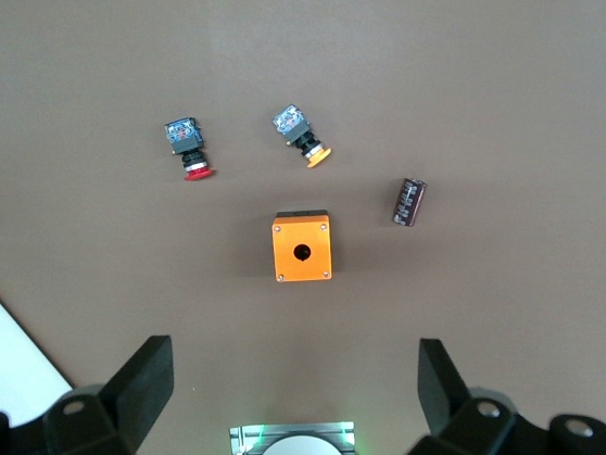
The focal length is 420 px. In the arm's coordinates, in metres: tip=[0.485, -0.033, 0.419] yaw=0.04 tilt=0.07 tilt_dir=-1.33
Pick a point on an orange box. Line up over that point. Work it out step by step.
Orange box: pixel (301, 231)
Going straight down, the gripper lands at: (311, 182)
Gap right in the picture ≈ -0.013 m
Gap up in the picture ≈ -0.055 m
Picture right, in the arm's axes = (cos(yaw), sin(yaw)) = (cos(0.04), sin(0.04)) = (0.999, 0.040)
Picture up, in the arm's axes = (-sin(yaw), cos(yaw)) = (-0.040, 0.999)
Move = gap right · picture right + gap up · picture up = -0.013 · (0.999, 0.040) + (-0.055) · (-0.040, 0.999) = (-0.011, -0.055) m
New position = tip + move = (0.485, -0.033) + (-0.011, -0.055) = (0.474, -0.088) m
Distance to move = √((-0.011)² + (-0.055)²) = 0.056 m
Lined up already (within 0.02 m)? 0.056 ≥ 0.02, so no
